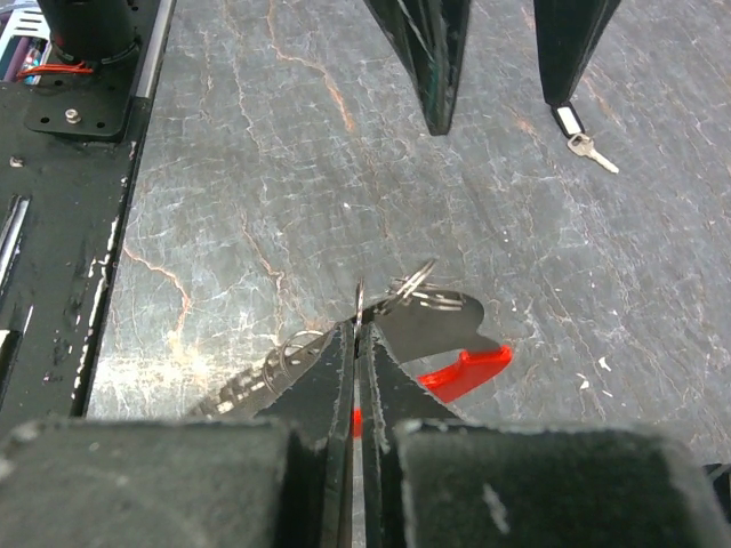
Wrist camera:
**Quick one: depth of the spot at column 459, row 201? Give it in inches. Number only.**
16.2

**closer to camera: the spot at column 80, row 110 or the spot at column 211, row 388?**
spot at column 211, row 388

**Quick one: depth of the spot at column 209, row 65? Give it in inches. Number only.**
17.2

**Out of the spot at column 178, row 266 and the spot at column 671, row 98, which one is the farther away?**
spot at column 671, row 98

